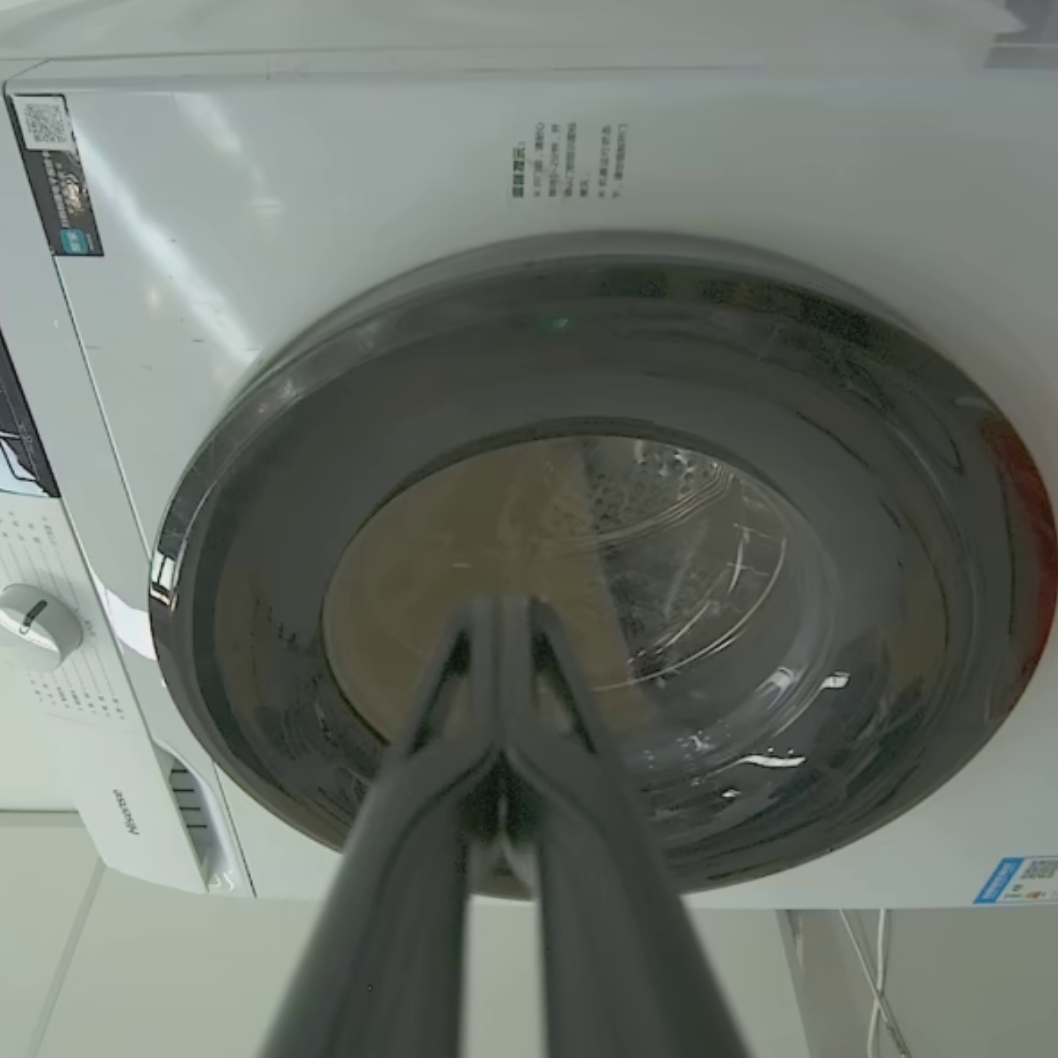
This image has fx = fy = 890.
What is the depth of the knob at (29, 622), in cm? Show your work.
Real size ≈ 5.2 cm
Edge pixels: (1, 594), (64, 658)
Size in pixels = √((64 - 1)² + (658 - 594)²) = 90 px
Distance from the camera = focal length × real size / size in pixels = 890 × 5.2 / 90 = 51.4 cm
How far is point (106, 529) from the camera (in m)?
0.49
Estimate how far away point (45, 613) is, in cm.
53.1
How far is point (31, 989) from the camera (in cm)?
144.1
